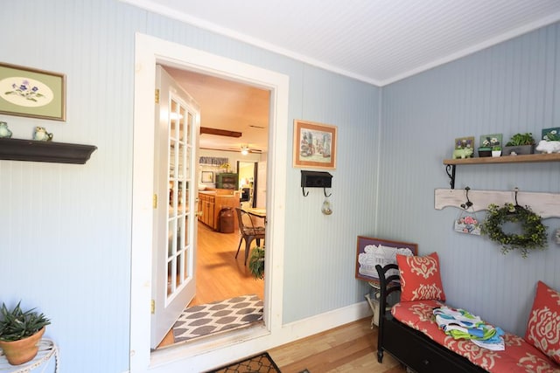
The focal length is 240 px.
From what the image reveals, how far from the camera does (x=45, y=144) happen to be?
1234mm

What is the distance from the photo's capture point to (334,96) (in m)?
2.32

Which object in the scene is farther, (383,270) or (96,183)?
(383,270)

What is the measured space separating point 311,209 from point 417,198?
100 centimetres

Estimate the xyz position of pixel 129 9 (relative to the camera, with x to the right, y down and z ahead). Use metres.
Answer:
(-0.91, -1.08, 1.49)

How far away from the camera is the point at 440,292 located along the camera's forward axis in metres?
1.97

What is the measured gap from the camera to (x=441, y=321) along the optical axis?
1579 millimetres

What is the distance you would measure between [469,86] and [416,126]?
48 cm

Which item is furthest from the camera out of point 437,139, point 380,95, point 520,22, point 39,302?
point 380,95

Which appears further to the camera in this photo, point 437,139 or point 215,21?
point 437,139

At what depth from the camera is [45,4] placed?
131cm

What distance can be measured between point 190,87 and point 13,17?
1603 mm

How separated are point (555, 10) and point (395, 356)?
248cm

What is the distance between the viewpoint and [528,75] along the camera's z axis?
1618 millimetres

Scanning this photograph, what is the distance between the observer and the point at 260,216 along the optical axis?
3947mm

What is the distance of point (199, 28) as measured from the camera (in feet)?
5.55

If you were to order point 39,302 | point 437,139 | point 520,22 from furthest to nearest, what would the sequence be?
1. point 437,139
2. point 520,22
3. point 39,302

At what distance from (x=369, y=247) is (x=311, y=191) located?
32.9 inches

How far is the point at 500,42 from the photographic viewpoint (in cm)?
174

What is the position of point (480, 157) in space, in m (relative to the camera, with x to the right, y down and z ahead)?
(1.41, -0.20, 1.72)

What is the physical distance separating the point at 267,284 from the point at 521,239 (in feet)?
5.81

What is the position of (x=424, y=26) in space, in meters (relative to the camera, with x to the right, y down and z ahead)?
(0.99, -1.09, 1.67)

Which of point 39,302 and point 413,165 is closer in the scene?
point 39,302
